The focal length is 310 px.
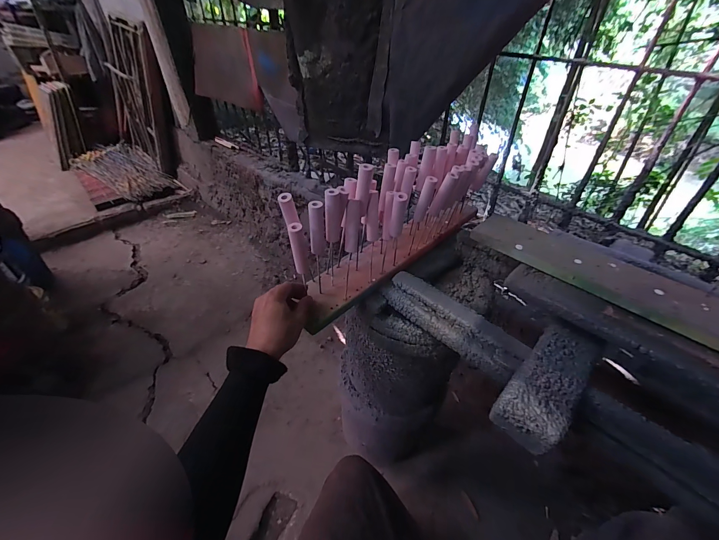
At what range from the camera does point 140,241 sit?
6.967 feet

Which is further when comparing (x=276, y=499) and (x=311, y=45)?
(x=311, y=45)

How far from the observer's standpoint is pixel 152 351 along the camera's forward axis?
1401mm

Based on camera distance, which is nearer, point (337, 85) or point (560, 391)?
point (560, 391)

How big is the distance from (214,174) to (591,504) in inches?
106.06

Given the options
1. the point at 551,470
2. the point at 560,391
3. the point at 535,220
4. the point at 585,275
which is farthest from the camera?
the point at 551,470

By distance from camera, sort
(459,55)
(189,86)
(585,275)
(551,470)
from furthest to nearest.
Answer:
(189,86) → (551,470) → (459,55) → (585,275)

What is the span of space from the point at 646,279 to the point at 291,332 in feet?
1.561

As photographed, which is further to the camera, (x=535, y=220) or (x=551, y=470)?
(x=551, y=470)

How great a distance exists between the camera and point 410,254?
0.619 meters

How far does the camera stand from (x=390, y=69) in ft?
3.055

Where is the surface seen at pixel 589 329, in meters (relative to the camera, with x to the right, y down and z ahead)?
(0.282, 0.073, 0.385)

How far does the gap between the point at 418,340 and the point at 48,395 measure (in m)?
1.503

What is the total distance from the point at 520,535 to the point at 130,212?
2.834 meters

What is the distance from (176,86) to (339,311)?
247.0 centimetres

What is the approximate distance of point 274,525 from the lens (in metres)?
0.948

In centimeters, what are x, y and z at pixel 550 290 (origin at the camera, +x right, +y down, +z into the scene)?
(25.8, 2.8, 42.4)

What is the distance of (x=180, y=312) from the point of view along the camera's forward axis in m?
1.574

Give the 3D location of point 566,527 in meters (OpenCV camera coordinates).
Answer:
(0.670, 0.830, 1.013)

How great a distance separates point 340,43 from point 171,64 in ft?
5.276

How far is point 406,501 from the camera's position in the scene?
990 millimetres

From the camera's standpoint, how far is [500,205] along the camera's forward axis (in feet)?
3.417

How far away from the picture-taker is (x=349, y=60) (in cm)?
112.0
